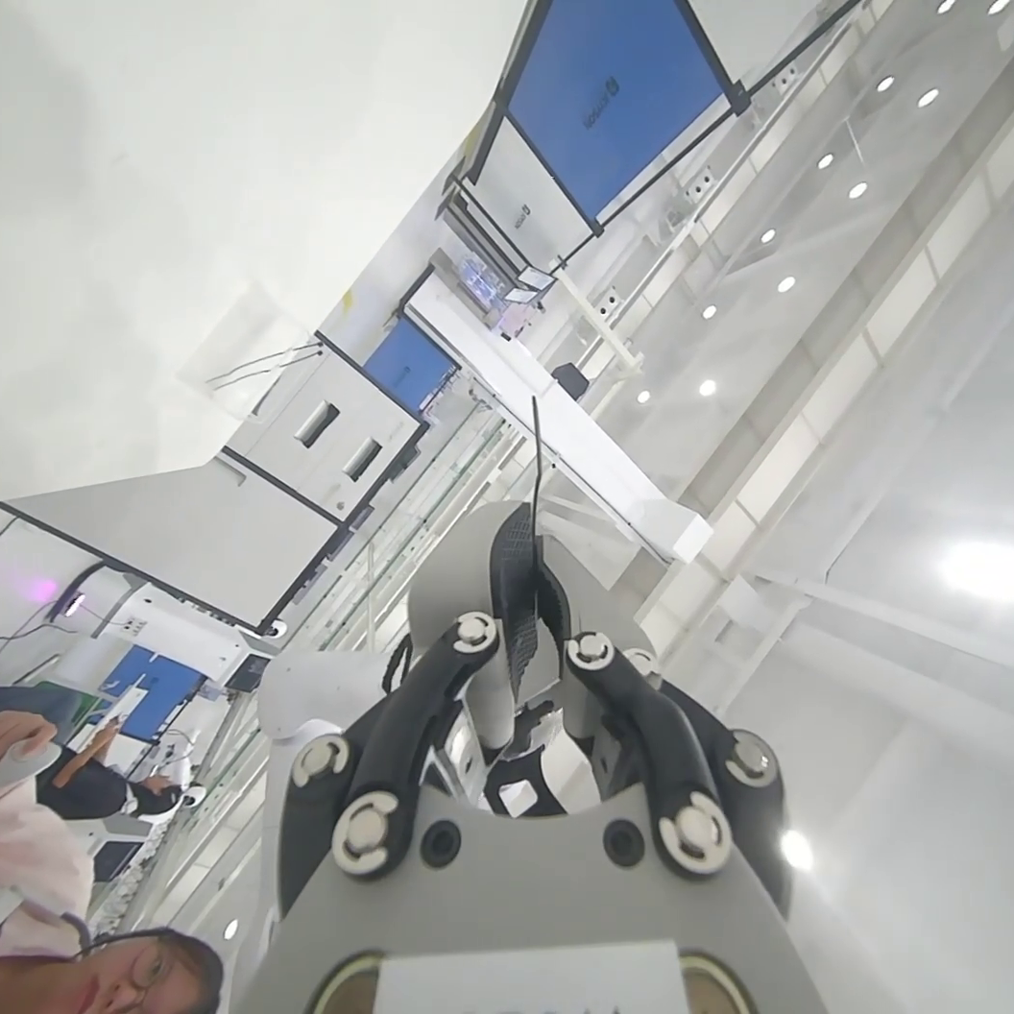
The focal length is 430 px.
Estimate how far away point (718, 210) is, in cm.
515.0
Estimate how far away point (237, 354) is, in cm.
40.8
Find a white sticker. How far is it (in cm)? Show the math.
Position in the image: (618, 977)
Edges: (379, 977), (681, 977)
Apparent size = 681 - 379 = 302 px
True size: about 3.7 cm
Distance = focal length * true size / apparent size = 430 * 3.7 / 302 = 5.3 cm
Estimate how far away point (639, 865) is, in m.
0.06
